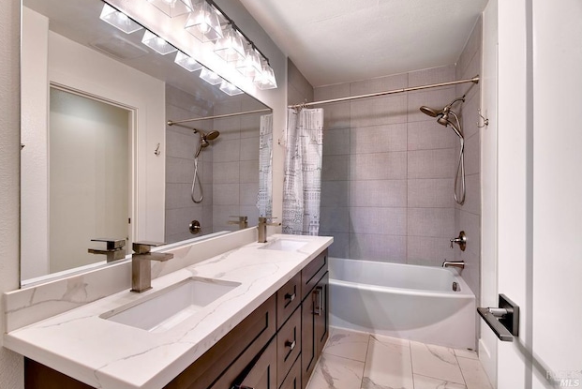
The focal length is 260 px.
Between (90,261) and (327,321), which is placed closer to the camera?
(90,261)

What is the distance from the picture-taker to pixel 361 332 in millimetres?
2257

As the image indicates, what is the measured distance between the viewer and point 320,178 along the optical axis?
2477mm

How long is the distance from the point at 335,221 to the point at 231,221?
1669mm

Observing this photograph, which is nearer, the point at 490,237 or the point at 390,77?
the point at 490,237

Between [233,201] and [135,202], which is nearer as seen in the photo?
[135,202]

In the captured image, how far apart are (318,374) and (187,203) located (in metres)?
1.44

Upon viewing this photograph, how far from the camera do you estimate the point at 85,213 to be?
921 millimetres

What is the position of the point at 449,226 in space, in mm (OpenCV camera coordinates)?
(1628, 328, 2650)

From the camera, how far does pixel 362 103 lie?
2.97 meters

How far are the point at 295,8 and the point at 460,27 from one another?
4.34 ft

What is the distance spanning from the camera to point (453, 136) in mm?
2620

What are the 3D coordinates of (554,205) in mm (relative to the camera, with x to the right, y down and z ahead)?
(445, 19, 437)

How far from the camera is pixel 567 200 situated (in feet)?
1.34

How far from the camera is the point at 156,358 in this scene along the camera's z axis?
56 centimetres

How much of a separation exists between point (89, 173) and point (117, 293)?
0.45 meters

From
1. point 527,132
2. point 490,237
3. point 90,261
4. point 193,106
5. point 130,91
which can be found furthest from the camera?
point 490,237

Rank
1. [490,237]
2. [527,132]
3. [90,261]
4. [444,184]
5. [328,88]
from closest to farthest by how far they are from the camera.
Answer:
[527,132] → [90,261] → [490,237] → [444,184] → [328,88]

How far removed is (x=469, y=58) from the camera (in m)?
2.20

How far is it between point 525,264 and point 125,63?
56.7 inches

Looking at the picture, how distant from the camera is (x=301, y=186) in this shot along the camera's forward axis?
238 centimetres

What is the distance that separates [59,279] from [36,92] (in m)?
0.57

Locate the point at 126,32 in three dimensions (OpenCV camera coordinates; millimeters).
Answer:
(-680, -668, 1045)
